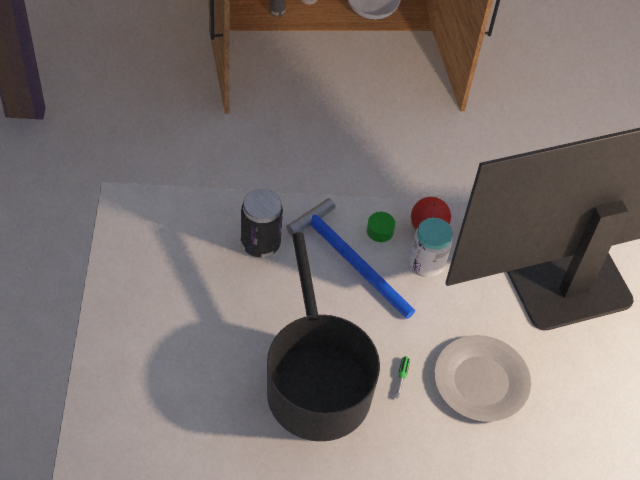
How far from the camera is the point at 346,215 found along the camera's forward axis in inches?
91.62

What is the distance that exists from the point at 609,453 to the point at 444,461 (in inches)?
12.00

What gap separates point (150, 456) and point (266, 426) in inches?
8.37

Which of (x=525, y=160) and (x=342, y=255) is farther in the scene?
(x=342, y=255)

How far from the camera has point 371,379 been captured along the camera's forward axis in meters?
2.075

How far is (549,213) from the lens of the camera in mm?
1996

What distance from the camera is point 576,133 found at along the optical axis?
3.485 m

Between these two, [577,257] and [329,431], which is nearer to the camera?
[329,431]

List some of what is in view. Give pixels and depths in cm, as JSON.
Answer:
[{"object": "cap", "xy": [381, 226], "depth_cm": 228.1}, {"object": "jar", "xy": [261, 223], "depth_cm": 215.9}]

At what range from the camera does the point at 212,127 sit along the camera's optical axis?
3.403 metres

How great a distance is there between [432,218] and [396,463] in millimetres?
483

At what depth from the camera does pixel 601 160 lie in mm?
1907

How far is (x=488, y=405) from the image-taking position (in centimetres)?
209.3

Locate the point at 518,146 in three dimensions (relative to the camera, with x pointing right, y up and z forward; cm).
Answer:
(60.3, 28.4, 344.0)

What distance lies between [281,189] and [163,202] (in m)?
0.995

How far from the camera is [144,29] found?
361.8 cm

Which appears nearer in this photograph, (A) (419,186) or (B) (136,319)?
(B) (136,319)

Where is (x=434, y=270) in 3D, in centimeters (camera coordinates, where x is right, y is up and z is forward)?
(22.5, -6.0, 223.1)
